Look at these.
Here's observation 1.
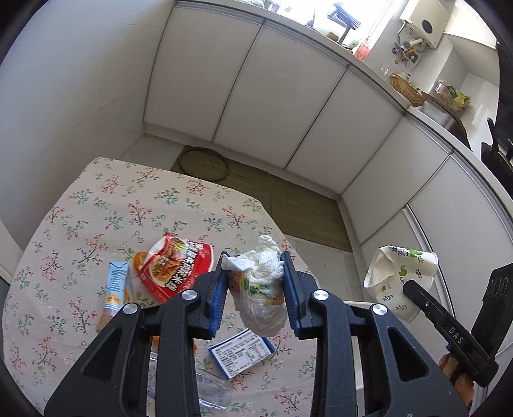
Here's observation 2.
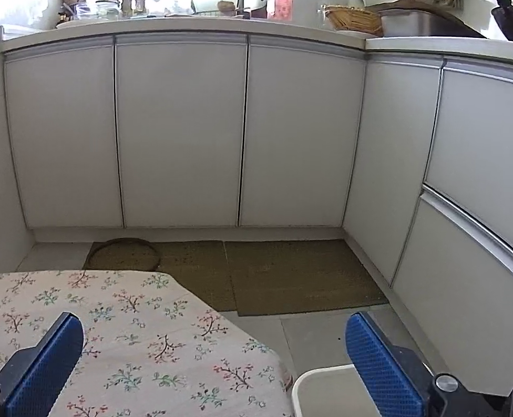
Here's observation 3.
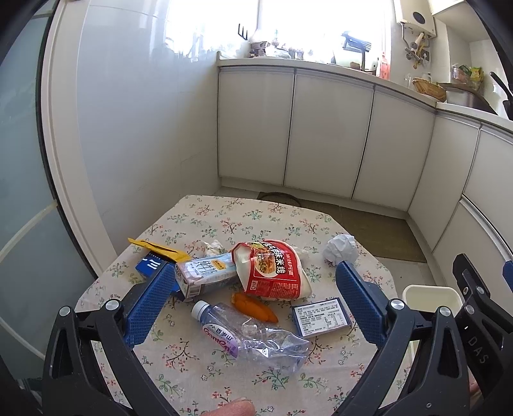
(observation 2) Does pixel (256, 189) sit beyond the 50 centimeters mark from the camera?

Yes.

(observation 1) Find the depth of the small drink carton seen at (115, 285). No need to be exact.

About 19 centimeters.

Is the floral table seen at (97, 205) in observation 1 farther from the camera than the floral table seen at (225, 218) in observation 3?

No.

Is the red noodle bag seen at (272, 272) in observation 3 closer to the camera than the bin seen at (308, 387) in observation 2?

Yes.

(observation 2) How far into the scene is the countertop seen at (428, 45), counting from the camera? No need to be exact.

About 64 centimeters.

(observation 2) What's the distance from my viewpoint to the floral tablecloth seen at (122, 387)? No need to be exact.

About 34 centimeters.

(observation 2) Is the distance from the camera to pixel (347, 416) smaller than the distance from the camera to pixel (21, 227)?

Yes.

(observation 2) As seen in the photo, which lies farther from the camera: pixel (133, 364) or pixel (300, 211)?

Pixel (300, 211).

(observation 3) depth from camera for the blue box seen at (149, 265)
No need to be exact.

About 31 centimeters.

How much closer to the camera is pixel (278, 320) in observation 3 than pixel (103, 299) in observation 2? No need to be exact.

20 centimeters.

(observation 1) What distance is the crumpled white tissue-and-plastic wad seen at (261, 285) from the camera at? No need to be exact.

About 9 centimeters.

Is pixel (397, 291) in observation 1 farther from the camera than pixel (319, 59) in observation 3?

No.

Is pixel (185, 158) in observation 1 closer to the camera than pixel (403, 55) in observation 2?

No.

